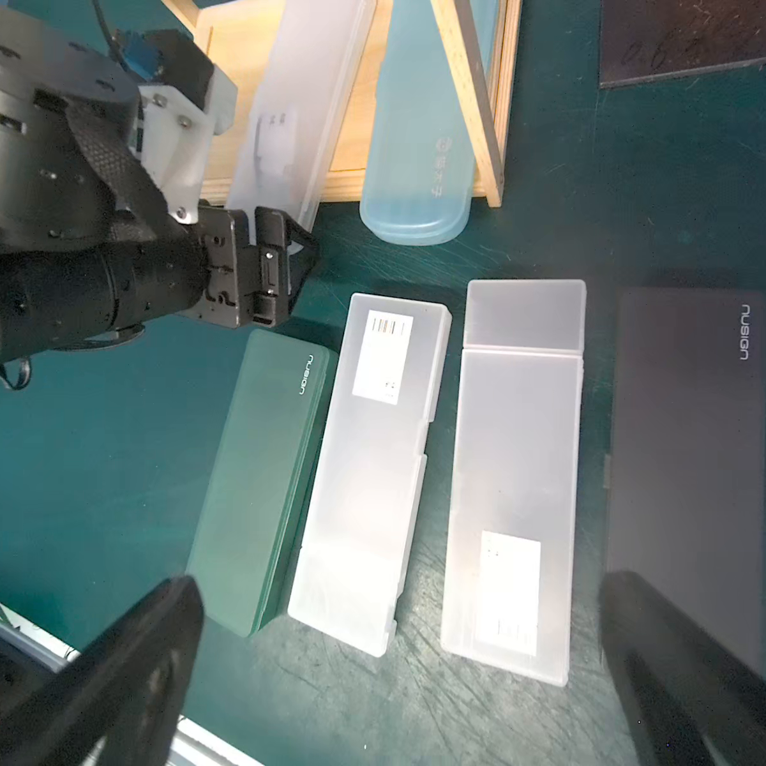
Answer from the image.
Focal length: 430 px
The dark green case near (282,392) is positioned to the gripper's left.
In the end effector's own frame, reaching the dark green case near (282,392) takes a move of 8.1 cm left, 6.9 cm down and 21.5 cm forward.
